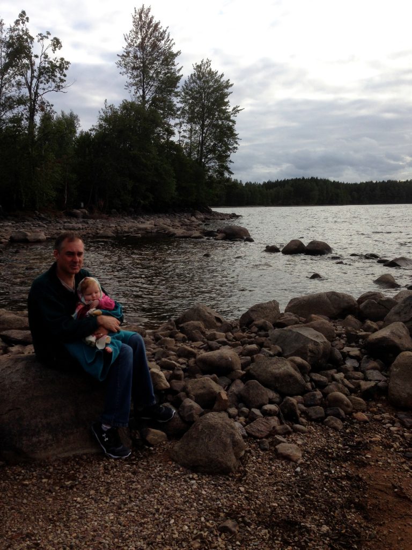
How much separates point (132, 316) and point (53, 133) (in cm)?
2886

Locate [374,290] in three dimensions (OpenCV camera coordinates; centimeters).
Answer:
(554, 50, 1361)

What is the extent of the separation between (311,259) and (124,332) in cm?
1740

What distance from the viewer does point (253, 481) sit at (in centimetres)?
371

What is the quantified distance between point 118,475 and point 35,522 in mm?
788

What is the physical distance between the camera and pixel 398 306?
303 inches

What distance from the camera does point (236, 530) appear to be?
3055 mm

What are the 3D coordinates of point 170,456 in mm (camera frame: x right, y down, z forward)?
(-342, 1763, 4035)

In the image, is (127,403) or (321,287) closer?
(127,403)

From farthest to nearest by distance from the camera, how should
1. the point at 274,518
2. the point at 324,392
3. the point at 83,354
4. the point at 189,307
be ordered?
the point at 189,307
the point at 324,392
the point at 83,354
the point at 274,518

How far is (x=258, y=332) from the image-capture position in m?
8.19

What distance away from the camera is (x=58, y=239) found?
164 inches

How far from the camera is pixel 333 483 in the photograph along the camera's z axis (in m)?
3.68

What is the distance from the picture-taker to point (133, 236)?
29.9m

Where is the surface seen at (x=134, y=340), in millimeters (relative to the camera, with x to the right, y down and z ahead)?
(-747, 686, 4324)

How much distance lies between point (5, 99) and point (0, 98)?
39 centimetres

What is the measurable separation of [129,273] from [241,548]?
536 inches

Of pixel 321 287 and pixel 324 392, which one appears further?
pixel 321 287

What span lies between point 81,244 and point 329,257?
18908 millimetres

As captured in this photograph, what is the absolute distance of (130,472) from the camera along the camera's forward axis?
377cm

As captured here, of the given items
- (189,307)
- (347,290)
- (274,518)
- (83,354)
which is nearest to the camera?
(274,518)

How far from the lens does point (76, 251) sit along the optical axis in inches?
160

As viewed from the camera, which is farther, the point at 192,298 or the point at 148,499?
the point at 192,298
